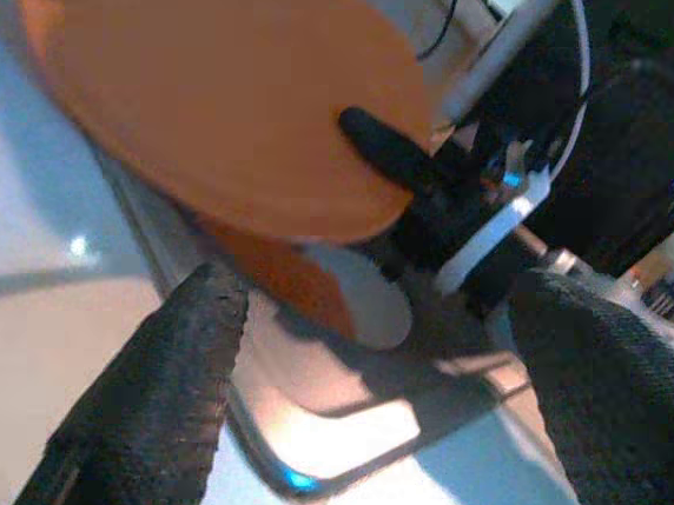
pixel <596, 494> distance from viewpoint (mm): 69
pixel <190, 486> camera depth (mm): 64
pixel <33, 50> depth value (mm): 192
range to pixel <317, 341> (mm): 210
camera range to pixel <132, 351> (mm): 68
3D distance between pixel <132, 351> and pixel <445, 384> (mm): 205
pixel <445, 384> distance from lens (mm): 247
pixel <12, 426> camera range (mm): 109
